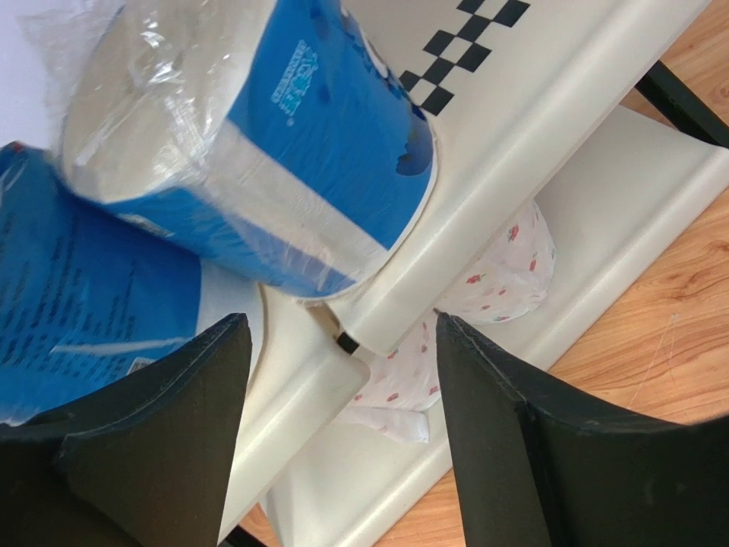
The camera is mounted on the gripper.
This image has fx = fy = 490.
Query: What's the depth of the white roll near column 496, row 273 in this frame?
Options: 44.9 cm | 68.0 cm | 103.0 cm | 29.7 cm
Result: 29.7 cm
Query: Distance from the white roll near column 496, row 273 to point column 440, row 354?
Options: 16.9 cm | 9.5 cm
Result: 16.9 cm
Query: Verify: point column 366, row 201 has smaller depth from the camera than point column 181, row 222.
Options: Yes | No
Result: No
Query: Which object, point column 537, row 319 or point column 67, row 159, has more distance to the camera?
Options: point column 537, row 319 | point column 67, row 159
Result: point column 537, row 319
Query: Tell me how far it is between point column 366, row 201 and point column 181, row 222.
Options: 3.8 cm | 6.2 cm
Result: 6.2 cm
